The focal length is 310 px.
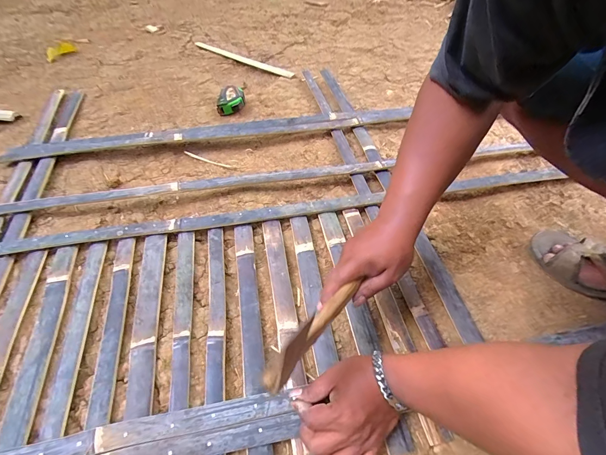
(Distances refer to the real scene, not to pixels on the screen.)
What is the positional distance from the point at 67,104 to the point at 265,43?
656 mm

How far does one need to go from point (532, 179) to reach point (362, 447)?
24.71 inches

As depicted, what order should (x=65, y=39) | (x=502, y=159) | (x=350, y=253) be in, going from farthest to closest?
(x=65, y=39), (x=502, y=159), (x=350, y=253)

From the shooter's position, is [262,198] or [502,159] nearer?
[262,198]

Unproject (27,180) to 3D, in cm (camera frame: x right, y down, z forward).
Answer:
(-57.8, -9.8, 64.1)

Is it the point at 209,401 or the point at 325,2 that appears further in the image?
the point at 325,2

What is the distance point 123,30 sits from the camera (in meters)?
1.186

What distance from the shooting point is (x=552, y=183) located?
0.660 metres

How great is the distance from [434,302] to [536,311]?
0.160 metres

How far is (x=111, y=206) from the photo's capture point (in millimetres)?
616

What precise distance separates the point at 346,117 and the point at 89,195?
582mm

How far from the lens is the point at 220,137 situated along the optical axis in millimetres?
720

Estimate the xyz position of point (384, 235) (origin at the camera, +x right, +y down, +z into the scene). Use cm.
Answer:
(10.4, 1.0, 38.7)

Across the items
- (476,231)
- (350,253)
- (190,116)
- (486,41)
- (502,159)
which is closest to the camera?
(486,41)

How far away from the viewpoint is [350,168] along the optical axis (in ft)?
2.120

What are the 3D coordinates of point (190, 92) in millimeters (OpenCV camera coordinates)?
(-317, -382, 863)

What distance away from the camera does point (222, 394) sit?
407 mm

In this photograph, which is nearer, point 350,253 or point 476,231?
point 350,253

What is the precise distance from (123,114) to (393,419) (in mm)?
898

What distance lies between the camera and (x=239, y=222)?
566 millimetres

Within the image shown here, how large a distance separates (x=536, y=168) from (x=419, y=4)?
1103 millimetres

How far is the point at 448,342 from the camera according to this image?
464 mm

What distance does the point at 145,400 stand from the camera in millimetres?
397
